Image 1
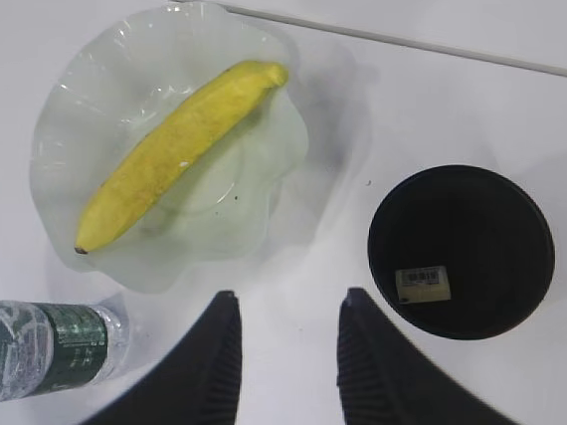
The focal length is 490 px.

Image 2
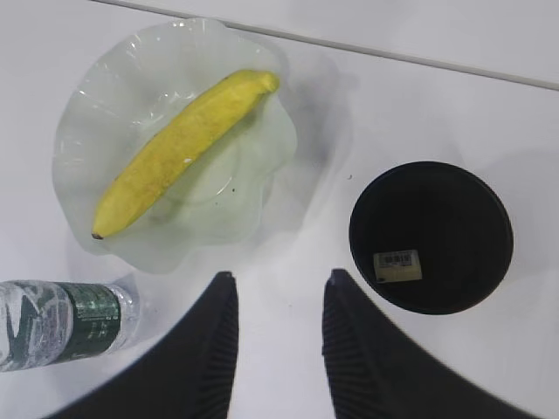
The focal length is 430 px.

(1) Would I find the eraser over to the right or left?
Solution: Right.
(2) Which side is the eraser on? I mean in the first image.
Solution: Right.
